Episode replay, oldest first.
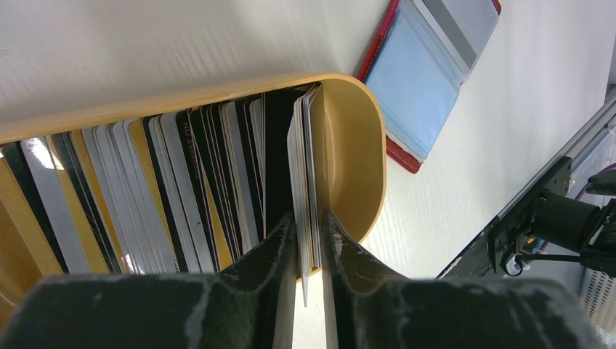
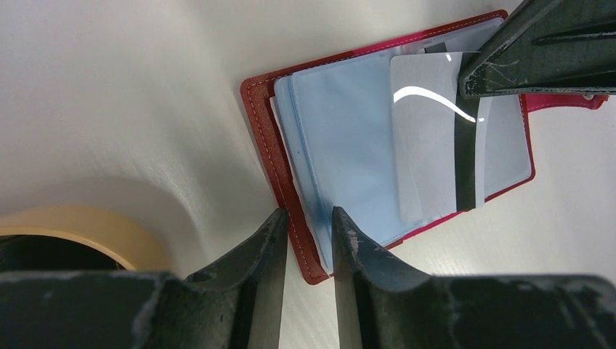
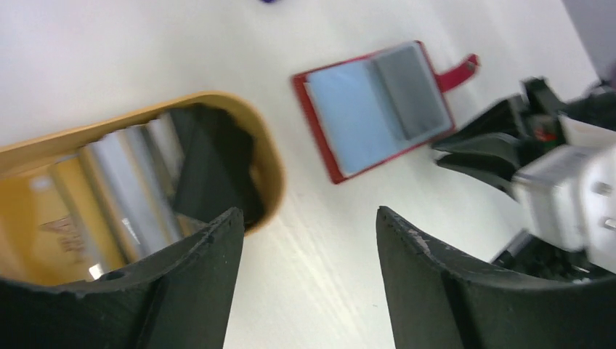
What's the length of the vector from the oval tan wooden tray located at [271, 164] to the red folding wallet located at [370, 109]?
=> 0.118 m
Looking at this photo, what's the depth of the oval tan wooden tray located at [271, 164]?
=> 0.230 m
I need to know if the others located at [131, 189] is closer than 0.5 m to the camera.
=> yep
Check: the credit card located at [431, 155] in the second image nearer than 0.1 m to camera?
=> nope
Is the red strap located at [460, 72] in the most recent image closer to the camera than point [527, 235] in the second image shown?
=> nope
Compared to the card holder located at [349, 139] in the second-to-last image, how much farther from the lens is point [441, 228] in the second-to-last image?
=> 0.033 m
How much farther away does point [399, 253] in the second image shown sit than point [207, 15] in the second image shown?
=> 0.043 m
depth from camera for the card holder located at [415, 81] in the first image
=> 0.220 m
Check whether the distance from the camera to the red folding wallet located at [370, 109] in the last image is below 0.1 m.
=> nope
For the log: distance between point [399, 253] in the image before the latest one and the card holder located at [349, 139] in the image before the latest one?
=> 0.073 m
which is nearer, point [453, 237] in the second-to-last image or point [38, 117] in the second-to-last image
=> point [38, 117] in the second-to-last image
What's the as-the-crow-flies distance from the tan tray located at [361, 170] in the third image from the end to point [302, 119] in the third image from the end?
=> 0.067 m
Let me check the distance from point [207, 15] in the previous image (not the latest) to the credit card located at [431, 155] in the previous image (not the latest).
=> 0.126 m
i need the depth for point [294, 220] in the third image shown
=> 0.265 m
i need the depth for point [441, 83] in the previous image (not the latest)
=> 0.161 m
